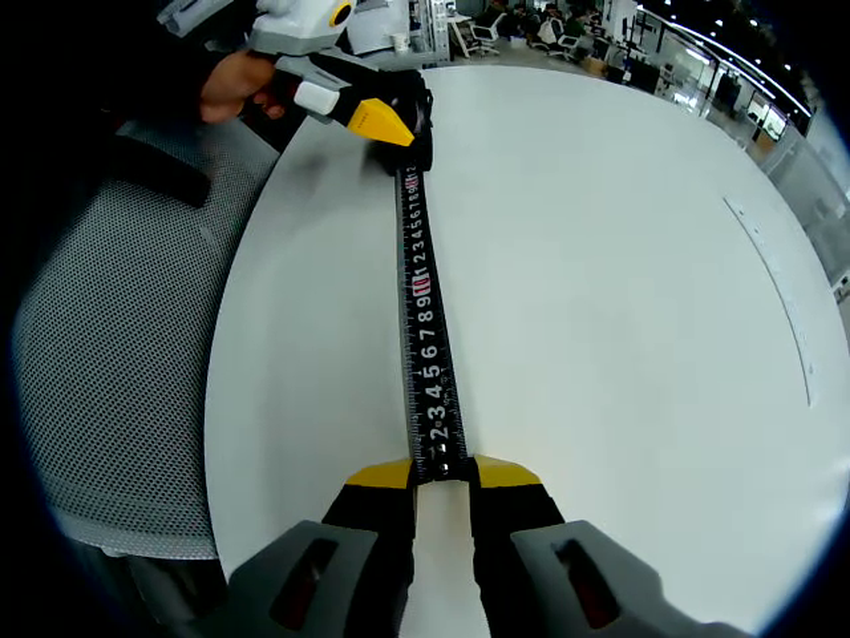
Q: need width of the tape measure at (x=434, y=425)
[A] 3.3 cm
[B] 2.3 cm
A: [B]
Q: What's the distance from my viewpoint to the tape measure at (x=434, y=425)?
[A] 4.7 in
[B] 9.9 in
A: [A]
